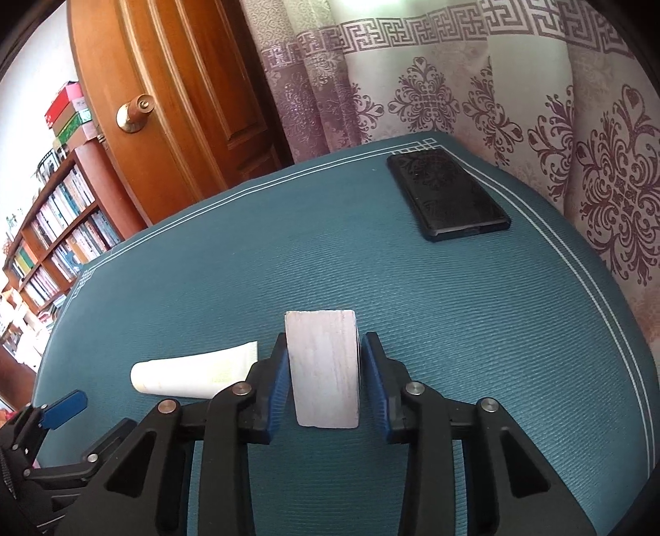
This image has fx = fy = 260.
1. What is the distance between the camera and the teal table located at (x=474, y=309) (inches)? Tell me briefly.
Looks like 5.1 inches.
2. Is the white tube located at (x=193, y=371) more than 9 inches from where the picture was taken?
no
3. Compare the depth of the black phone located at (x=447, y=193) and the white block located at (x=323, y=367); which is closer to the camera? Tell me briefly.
The white block sits closer.
